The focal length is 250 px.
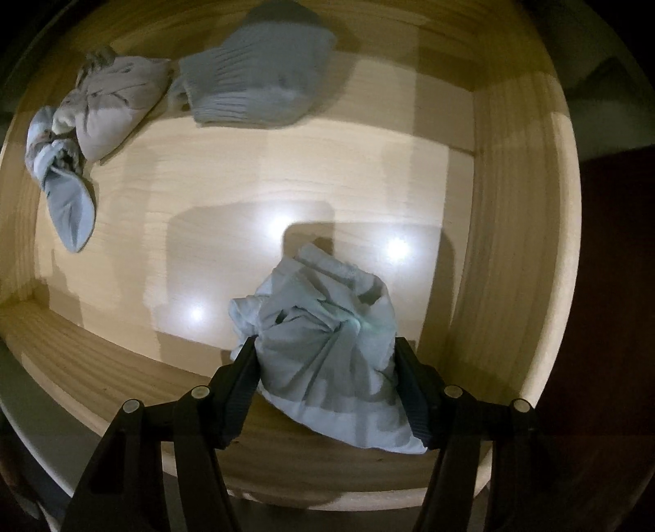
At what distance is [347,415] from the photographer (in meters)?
0.085

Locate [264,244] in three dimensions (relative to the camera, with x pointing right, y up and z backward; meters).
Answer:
(-0.033, 0.018, -0.134)

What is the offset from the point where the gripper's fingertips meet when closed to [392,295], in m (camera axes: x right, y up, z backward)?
(0.036, 0.027, -0.010)

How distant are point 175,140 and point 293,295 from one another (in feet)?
0.428

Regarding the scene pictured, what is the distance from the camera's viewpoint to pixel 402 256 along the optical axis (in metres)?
0.136

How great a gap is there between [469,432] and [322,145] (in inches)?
5.65

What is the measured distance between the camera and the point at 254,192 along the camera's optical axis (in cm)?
13.0

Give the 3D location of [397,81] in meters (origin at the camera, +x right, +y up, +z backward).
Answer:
(0.045, 0.123, -0.118)

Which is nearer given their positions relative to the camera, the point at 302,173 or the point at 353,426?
the point at 353,426

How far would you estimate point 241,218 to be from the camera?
13.2 cm

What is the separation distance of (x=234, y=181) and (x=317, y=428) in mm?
131

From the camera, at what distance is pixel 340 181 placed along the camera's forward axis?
12.9 cm

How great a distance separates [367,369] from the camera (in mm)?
91

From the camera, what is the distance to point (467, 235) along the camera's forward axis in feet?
0.440

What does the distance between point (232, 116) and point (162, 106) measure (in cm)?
6.7

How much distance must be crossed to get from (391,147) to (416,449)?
153 millimetres

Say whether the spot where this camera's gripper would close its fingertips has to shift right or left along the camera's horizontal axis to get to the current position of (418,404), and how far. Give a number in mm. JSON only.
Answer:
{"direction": "right", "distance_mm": 30}

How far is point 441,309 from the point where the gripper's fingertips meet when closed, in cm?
7.2

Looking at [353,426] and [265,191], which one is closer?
[353,426]

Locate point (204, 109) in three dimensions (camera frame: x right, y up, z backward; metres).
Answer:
(-0.071, 0.098, -0.110)

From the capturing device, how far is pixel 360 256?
136 millimetres

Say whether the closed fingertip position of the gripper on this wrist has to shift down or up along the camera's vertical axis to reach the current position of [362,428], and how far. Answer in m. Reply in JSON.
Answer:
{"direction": "down", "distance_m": 0.022}

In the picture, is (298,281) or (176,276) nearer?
(298,281)

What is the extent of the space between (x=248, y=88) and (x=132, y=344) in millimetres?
190

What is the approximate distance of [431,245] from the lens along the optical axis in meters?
0.135
